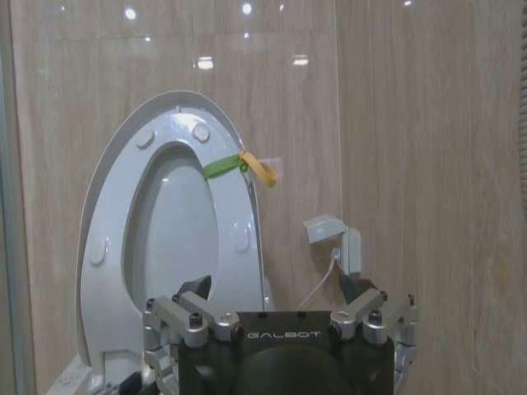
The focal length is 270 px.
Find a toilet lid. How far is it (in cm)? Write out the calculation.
Position in the image: (161, 228)
Edges: (80, 235), (257, 220)
Span in pixels = √((257 - 80)² + (235 - 220)²) = 178 px
Real span ≈ 37.7 cm
Distance from the camera = focal length × real span / span in pixels = 270 × 37.7 / 178 = 57.2 cm
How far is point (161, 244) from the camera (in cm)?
61.9
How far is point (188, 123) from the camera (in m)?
0.62
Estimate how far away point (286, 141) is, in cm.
92.4
